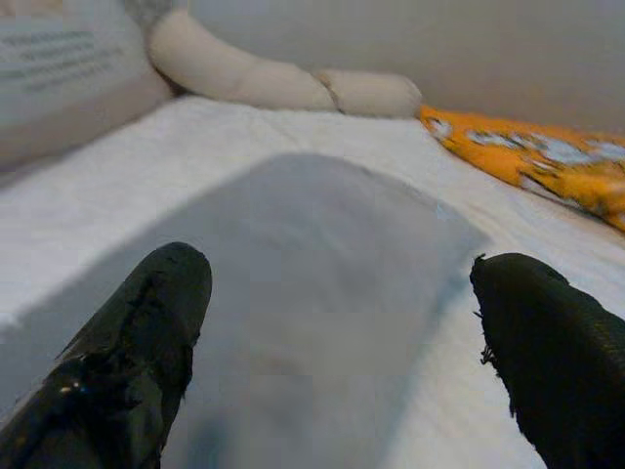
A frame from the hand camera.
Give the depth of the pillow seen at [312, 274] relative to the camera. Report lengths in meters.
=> Its depth is about 0.246 m.
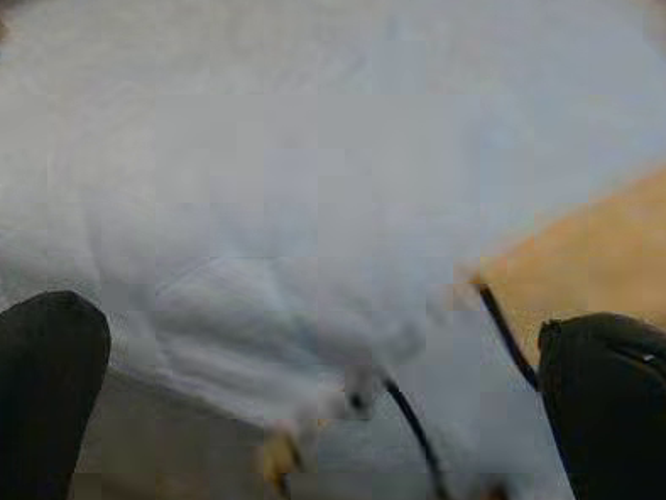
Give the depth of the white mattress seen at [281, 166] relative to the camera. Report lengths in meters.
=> Its depth is about 0.495 m.
